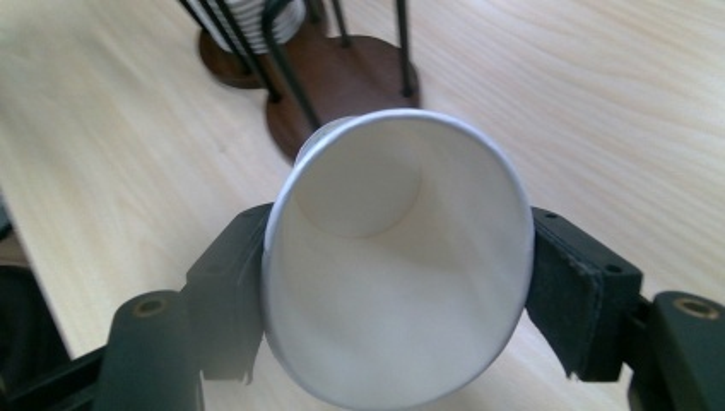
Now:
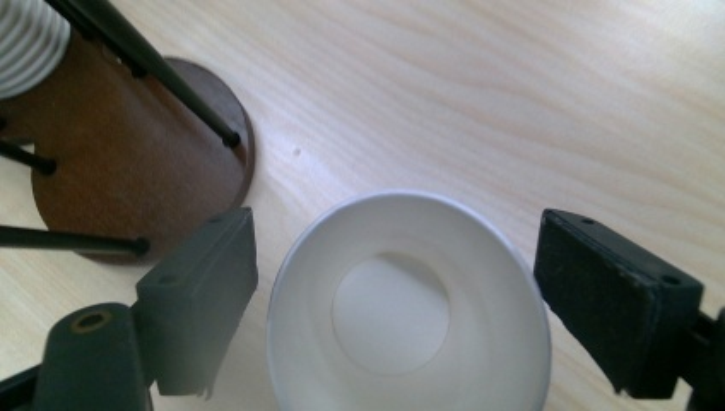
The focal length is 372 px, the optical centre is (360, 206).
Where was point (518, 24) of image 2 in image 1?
[652, 31]
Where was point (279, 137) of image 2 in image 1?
[439, 98]
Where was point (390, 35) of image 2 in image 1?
[536, 34]
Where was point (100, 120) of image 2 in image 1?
[314, 72]
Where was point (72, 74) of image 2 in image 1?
[300, 43]
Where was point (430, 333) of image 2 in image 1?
hidden
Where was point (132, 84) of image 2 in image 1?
[339, 52]
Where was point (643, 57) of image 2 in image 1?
out of view
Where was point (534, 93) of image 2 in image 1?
[663, 82]
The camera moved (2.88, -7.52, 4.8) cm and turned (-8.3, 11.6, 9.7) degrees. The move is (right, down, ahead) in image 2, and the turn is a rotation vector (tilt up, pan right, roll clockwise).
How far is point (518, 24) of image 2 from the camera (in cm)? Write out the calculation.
Same point in image 1: (652, 31)
Lens distortion: small
Without the rotation = (652, 31) rotated by (8.3, -11.6, -9.7) degrees = (530, -54)
Parallax in y = -54 - 24 = -78 px
Pixels from centre = -54 - 206 = -260 px
Depth = (focal length * move down - pixels from centre * move ahead) / parallax = (372 * (-7.52) - (-260) * 4.8) / (-78) = (-2797.44 - (-1248)) / (-78) = -1549.44 / (-78) = 19.9 cm
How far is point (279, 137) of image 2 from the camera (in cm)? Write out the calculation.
Same point in image 1: (439, 98)
Lens distortion: small
Without the rotation = (439, 98) rotated by (8.3, -11.6, -9.7) degrees = (340, 33)
Parallax in y = 33 - 137 = -104 px
Pixels from centre = 33 - 206 = -173 px
Depth = (focal length * move down - pixels from centre * move ahead) / parallax = (372 * (-7.52) - (-173) * 4.8) / (-104) = (-2797.44 - (-830.4)) / (-104) = -1967.04 / (-104) = 18.9 cm
